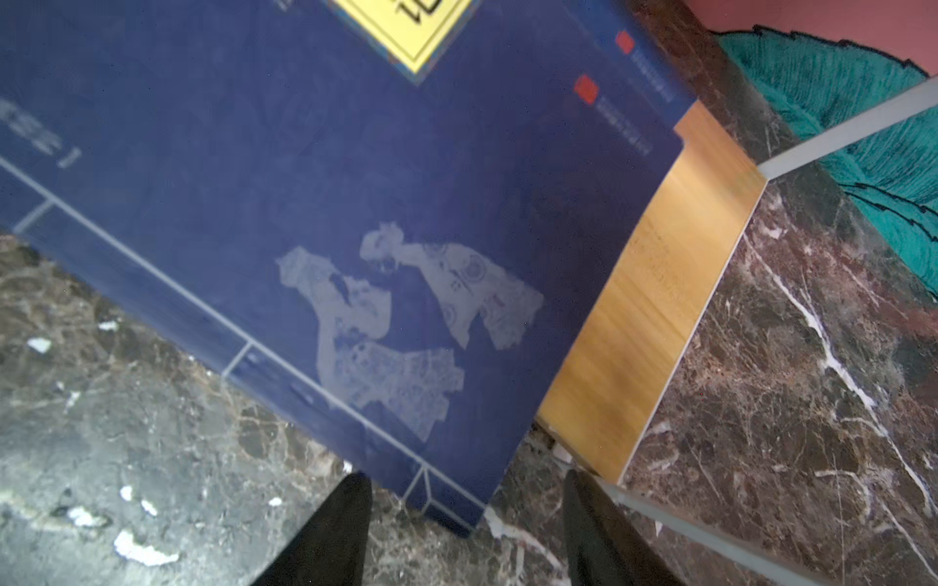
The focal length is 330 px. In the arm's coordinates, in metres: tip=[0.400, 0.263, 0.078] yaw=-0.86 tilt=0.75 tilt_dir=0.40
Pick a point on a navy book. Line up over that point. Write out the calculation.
Navy book: at (353, 188)
Spot straight below the gripper: (460, 492)
Offset right in the image ≈ -0.034 m
Offset up in the image ≈ 0.075 m
Image right, in the arm's axes = (cos(yaw), sin(yaw)) = (cos(-0.86), sin(-0.86)) = (0.652, -0.758)
Image up, in the arm's axes = (-sin(yaw), cos(yaw)) = (0.758, 0.652)
Move = offset right * image right + offset up * image up = -0.034 * (0.652, -0.758) + 0.075 * (0.758, 0.652) = (0.035, 0.075) m
Goal = tip + move = (0.400, 0.263) + (0.035, 0.075) = (0.435, 0.338) m
Distance to move = sqrt(0.035^2 + 0.075^2) = 0.083 m
Already lined up (within 0.02 m)? 0.083 >= 0.02, so no
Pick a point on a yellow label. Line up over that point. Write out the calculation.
Yellow label: at (408, 25)
Spot straight below the gripper: (460, 492)
Offset right in the image ≈ -0.022 m
Offset up in the image ≈ 0.123 m
Image right, in the arm's axes = (cos(yaw), sin(yaw)) = (cos(-0.86), sin(-0.86)) = (0.652, -0.758)
Image up, in the arm's axes = (-sin(yaw), cos(yaw)) = (0.758, 0.652)
Move = offset right * image right + offset up * image up = -0.022 * (0.652, -0.758) + 0.123 * (0.758, 0.652) = (0.079, 0.097) m
Goal = tip + move = (0.400, 0.263) + (0.079, 0.097) = (0.479, 0.360) m
Distance to move = sqrt(0.079^2 + 0.097^2) = 0.125 m
Already lined up (within 0.02 m)? 0.125 >= 0.02, so no
